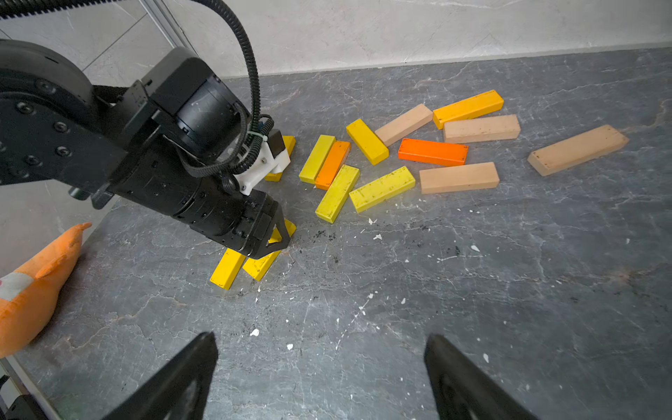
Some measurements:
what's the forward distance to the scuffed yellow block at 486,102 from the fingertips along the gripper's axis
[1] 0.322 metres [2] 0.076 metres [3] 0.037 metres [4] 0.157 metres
1
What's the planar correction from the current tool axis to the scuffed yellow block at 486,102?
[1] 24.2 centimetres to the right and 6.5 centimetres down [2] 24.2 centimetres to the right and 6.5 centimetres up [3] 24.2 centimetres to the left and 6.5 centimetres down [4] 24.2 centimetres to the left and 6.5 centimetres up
2
